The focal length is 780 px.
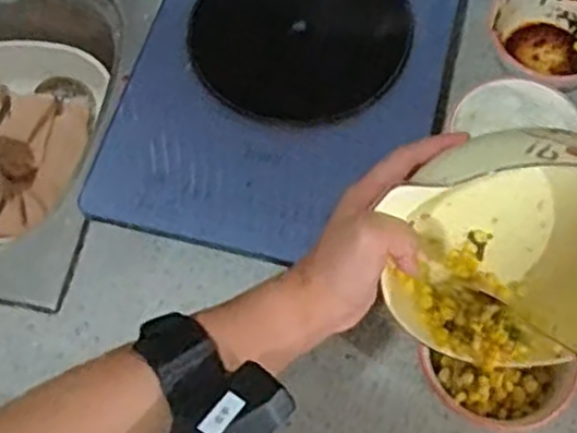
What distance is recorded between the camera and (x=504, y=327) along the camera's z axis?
1.824ft

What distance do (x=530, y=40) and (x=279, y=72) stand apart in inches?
9.83

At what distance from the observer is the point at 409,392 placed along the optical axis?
2.089ft

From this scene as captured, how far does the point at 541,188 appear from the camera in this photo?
521 mm

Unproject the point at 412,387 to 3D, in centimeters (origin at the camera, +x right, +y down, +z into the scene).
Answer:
(9.9, 13.5, 63.7)

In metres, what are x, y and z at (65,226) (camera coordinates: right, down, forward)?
(-0.200, 0.008, 0.707)

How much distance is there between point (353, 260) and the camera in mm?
460

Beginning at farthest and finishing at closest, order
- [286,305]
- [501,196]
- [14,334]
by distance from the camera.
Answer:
[14,334]
[501,196]
[286,305]

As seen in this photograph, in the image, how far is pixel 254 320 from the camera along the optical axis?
453 millimetres

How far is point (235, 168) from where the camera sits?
67.2cm

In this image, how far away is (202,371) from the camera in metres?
0.431

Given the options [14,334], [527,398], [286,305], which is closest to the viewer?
[286,305]

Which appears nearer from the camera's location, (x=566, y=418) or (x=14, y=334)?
(x=566, y=418)

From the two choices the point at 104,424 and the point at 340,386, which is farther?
the point at 340,386

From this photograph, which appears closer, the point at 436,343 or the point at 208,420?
the point at 208,420

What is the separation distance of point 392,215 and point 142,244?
0.984 feet

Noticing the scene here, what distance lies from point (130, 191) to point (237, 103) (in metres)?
0.127

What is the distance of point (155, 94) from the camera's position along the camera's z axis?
2.273 ft

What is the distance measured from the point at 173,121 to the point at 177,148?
0.027 meters

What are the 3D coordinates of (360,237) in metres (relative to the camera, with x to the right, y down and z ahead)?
(0.042, 0.011, 0.458)

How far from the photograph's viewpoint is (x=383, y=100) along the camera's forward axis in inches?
27.17

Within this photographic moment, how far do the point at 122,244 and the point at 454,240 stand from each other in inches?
11.84

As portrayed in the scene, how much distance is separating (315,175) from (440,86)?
0.146 meters
